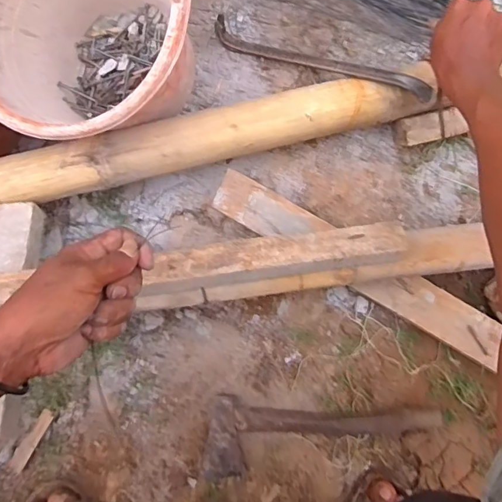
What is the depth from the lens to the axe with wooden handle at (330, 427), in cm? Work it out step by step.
Opposite edges: (204, 467), (440, 411)
Real span across the line of sight ≈ 29.9 cm
Span in the image = √((440 − 204)² + (467 − 411)²) = 243 px
Focal length ≈ 460 px
Depth = focal length × real span / span in the image = 460 × 29.9 / 243 = 56.6 cm
